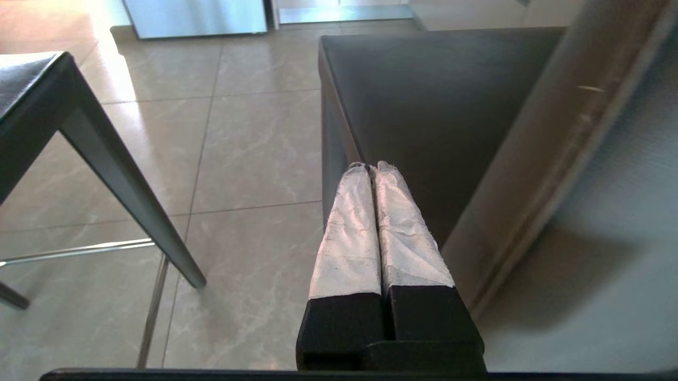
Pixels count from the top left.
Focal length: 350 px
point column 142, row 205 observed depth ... 56 cm
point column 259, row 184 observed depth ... 107 cm
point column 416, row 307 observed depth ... 8 cm
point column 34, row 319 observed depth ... 75 cm
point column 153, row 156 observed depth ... 114 cm
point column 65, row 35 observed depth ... 170 cm
